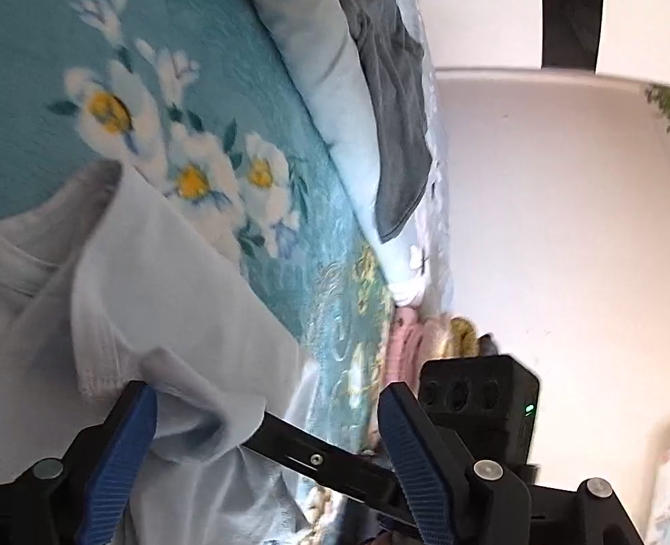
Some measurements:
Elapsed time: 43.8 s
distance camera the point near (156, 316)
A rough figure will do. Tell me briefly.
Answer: The point near (156, 316) sits about 15 cm away.
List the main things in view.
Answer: Light grey garment, floral blanket, dark grey cloth, black gripper parts, pale wall
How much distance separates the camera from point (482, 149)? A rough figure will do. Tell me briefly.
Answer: It's roughly 196 cm from the lens.
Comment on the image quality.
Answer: The scene is well lit, but the picture is slightly soft and lacks fine detail.
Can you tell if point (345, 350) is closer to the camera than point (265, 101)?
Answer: no
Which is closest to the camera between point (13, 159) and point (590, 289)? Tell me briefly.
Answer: Point (13, 159) sits closer.
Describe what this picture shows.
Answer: A gripper with blue ridged pads is at a light grey garment lying on a teal floral blanket, with more fabric and a pale wall beyond.
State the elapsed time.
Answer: The elapsed time is 43.8 seconds.
